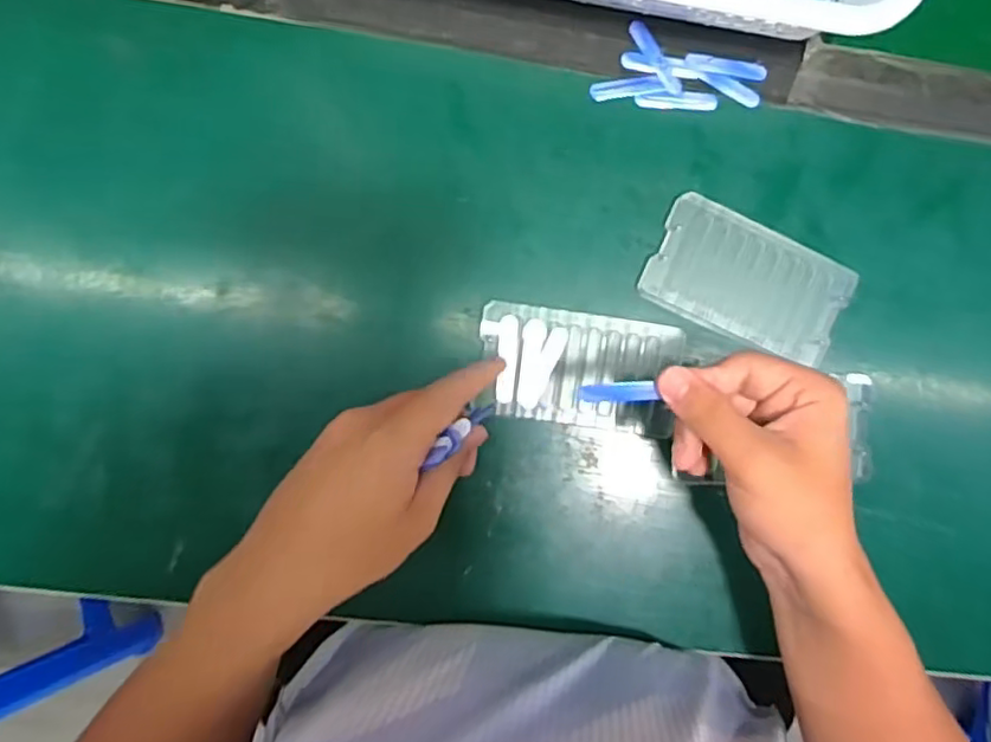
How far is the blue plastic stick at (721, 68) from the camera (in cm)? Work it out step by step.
Edge pixels: (684, 60), (767, 75)
Real span: about 5.2 cm
Span in the image = sqrt((767 - 684)^2 + (75 - 60)^2) = 84 px
Focal length: about 720 px
Depth = focal length * real span / span in the image = 720 * 5.2 / 84 = 44.6 cm
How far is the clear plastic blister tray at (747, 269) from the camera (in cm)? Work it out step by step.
Edge pixels: (661, 242), (835, 324)
Real span: about 11.9 cm
Span in the image = sqrt((835 - 661)^2 + (324 - 242)^2) = 192 px
Depth = focal length * real span / span in the image = 720 * 11.9 / 192 = 44.6 cm
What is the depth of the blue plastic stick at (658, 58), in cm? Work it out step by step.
Edge pixels: (630, 24), (677, 95)
Real span: about 5.2 cm
Span in the image = sqrt((677 - 630)^2 + (95 - 24)^2) = 85 px
Depth = focal length * real span / span in the image = 720 * 5.2 / 85 = 44.0 cm
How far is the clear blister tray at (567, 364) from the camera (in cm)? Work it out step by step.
Edge pixels: (479, 328), (686, 358)
Real span: about 12.6 cm
Span in the image = sqrt((686 - 479)^2 + (358 - 328)^2) = 209 px
Depth = focal length * real span / span in the image = 720 * 12.6 / 209 = 43.4 cm
